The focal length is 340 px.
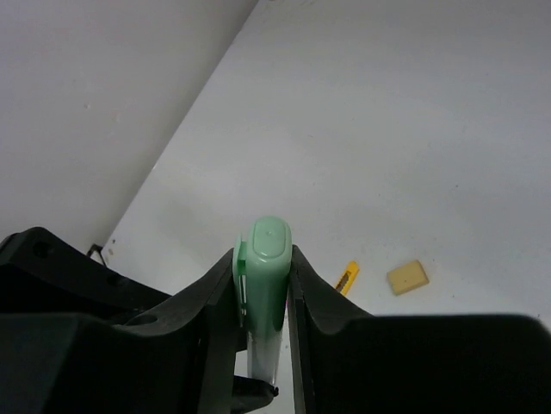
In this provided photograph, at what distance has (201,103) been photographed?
29.57 inches

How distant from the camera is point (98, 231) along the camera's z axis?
804 mm

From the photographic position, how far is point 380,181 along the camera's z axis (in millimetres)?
390

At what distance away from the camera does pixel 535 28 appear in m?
0.343

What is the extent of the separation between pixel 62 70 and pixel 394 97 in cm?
61.5

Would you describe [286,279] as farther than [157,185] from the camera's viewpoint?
No

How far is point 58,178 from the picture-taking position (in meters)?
0.712

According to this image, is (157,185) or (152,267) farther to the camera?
(157,185)

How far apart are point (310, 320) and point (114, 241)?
0.787m

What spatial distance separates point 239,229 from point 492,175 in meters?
0.329

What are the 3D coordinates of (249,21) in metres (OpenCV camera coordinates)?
(-0.063, -0.424, 0.762)

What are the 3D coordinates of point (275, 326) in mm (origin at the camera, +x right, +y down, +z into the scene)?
(0, 45, 130)

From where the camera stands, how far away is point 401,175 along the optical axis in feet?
1.230

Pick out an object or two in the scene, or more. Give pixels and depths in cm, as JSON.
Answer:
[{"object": "tan eraser", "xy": [406, 276], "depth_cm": 31.9}, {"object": "yellow-black cutter", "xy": [346, 278], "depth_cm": 36.6}]

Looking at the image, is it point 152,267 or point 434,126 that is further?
point 152,267

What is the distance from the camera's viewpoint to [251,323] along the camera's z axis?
129 mm

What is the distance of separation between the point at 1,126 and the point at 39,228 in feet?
2.127

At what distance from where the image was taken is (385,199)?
0.376 m
